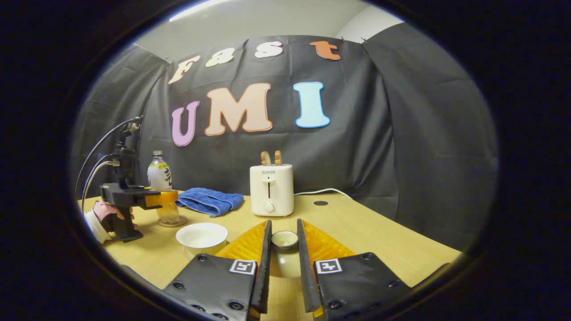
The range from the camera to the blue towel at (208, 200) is 44 centimeters.
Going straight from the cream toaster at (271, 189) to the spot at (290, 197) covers 7 centimeters.
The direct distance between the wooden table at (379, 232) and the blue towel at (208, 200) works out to 52 centimeters.
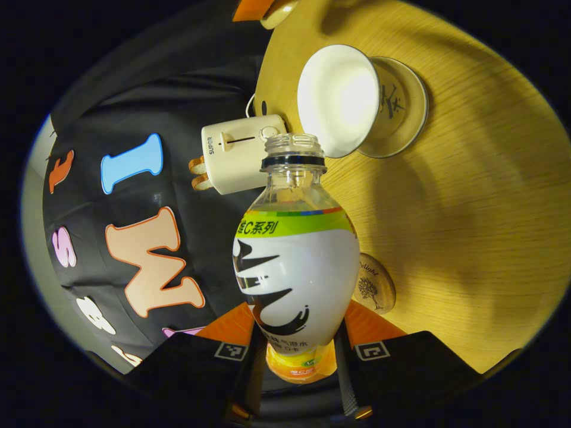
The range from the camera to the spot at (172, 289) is 52 centimeters.
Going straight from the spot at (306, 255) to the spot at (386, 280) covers 17 centimeters.
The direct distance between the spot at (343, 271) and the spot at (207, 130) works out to 31 centimeters.
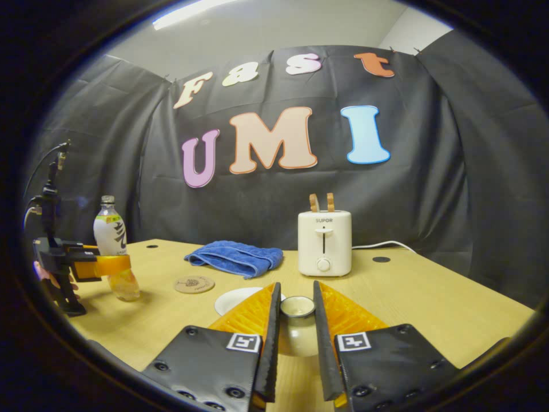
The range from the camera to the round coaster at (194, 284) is 35 centimeters.
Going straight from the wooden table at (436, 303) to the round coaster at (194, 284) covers 47 centimeters.
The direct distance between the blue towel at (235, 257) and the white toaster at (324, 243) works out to 24 centimeters.
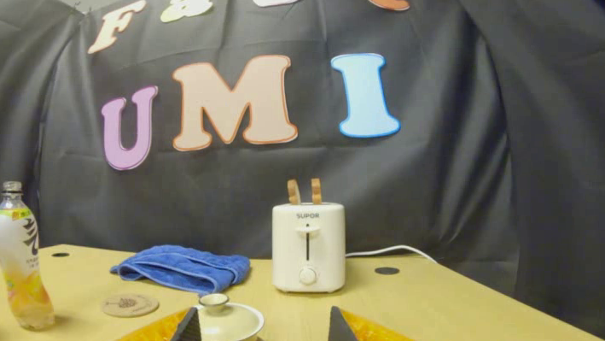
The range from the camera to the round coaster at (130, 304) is 31 centimeters.
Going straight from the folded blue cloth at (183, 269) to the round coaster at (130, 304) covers 14 centimeters.
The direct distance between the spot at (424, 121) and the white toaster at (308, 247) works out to 51 centimeters.
